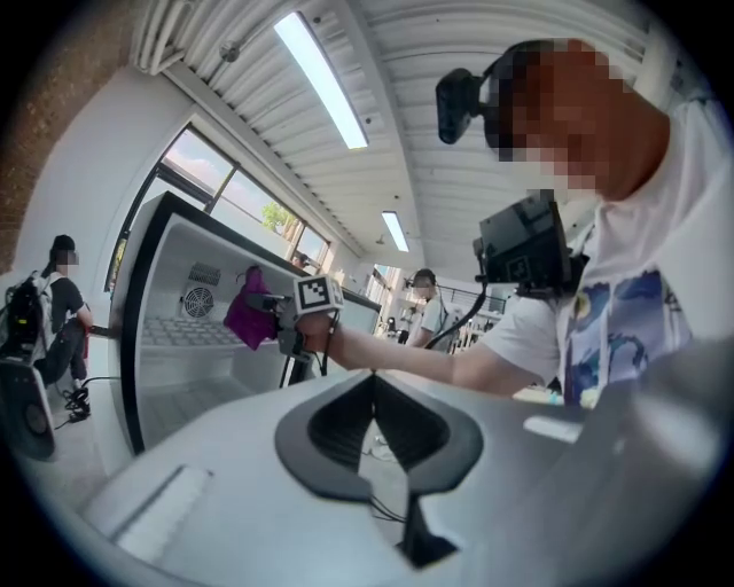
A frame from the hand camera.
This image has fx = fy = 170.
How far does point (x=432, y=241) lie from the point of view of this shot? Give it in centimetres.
approximately 299.5 centimetres
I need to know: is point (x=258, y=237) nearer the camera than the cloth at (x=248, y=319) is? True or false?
false
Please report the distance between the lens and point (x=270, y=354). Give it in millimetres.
approximately 434 millimetres
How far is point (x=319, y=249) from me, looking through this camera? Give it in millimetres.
approximately 3779 millimetres
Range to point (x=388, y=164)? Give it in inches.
approximately 67.8 inches
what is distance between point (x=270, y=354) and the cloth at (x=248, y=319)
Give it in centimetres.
approximately 18.8 centimetres
